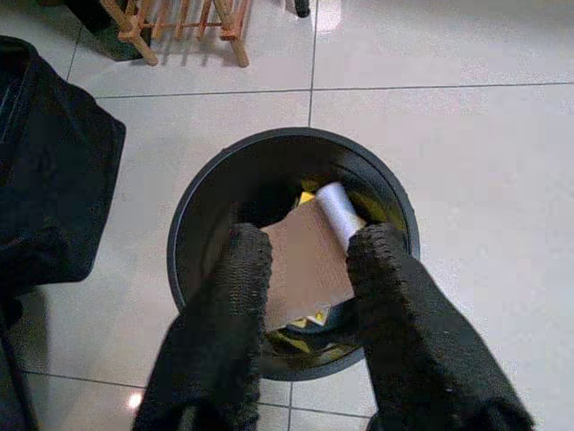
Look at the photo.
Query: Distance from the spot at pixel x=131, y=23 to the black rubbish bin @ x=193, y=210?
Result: ~44cm
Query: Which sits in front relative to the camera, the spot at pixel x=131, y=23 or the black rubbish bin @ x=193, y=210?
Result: the black rubbish bin @ x=193, y=210
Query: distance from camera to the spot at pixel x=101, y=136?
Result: ~61cm
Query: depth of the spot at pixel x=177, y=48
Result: ~70cm
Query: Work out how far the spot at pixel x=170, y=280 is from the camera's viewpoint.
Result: ~35cm
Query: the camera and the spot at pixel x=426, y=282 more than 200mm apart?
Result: no
